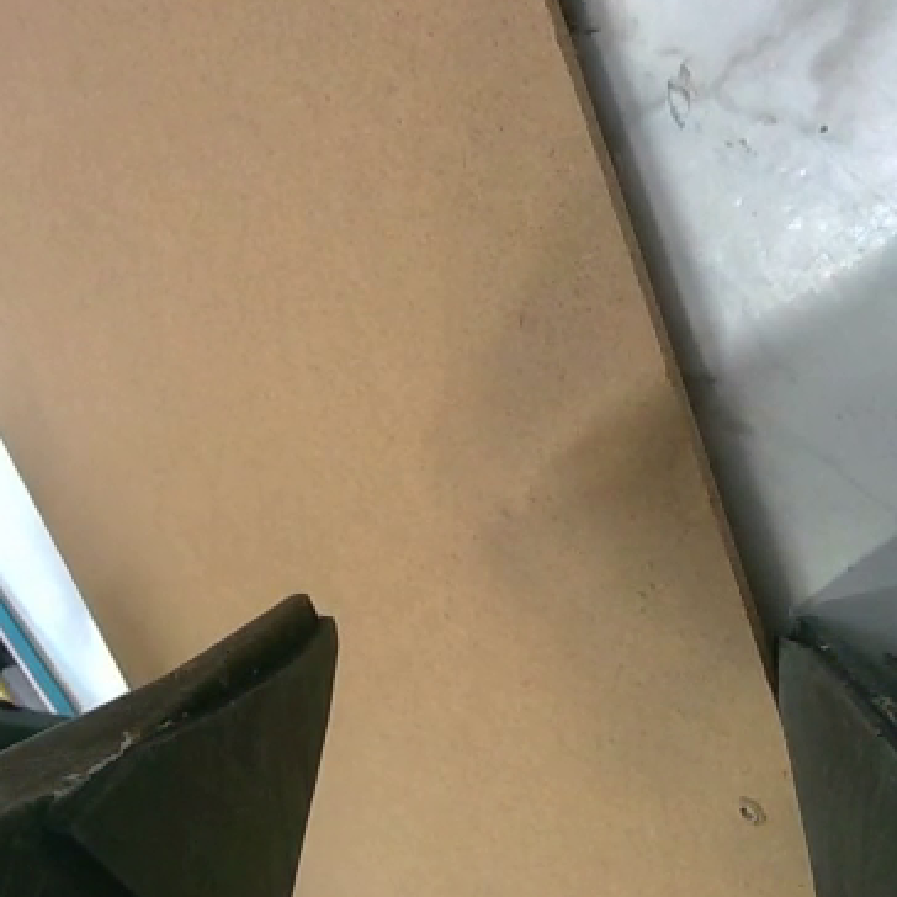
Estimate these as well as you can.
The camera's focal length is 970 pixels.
Question for the scene: gripper goes 5 centimeters ahead in its facing direction — is the brown backing board @ (245,195) still beyond it? True or false?

true

Relative to the gripper, how far over to the left or right is the brown backing board @ (245,195), in cm?

6.0 left

